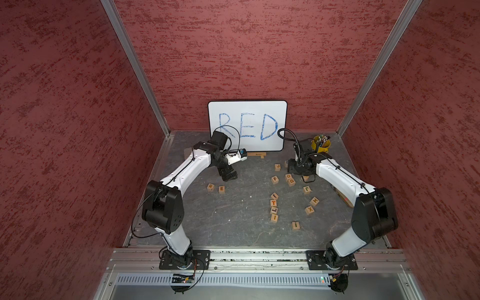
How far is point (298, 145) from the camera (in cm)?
71.4
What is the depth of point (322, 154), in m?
0.657
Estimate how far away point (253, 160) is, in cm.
108.5
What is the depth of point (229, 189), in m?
0.965
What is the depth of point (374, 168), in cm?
94.9
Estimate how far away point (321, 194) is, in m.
0.960
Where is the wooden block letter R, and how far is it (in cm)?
(210, 187), 94.1 cm
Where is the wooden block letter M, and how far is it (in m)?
(314, 201), 0.898 m
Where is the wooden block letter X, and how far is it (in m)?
(308, 210), 0.867 m
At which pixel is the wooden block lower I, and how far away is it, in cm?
(274, 217), 84.3 cm
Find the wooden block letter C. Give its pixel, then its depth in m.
(306, 190), 0.932 m
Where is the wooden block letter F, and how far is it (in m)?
(275, 180), 0.967 m
